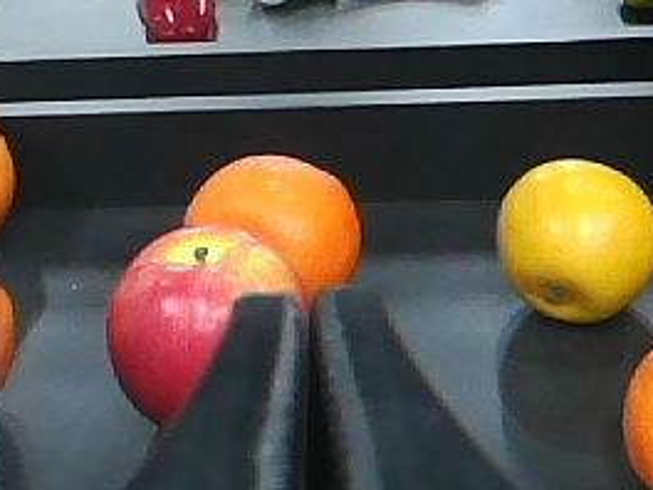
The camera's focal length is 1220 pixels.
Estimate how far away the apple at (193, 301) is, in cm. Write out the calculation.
Physical size: about 9.0 cm
Edges: (114, 369), (264, 243)
Size in pixels = sqrt((264 - 114)^2 + (369 - 243)^2) = 196 px
Depth = focal length * physical size / size in pixels = 1220 * 9.0 / 196 = 56.0 cm
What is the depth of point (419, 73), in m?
0.890
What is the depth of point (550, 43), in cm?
87.8
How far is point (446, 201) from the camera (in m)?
0.808
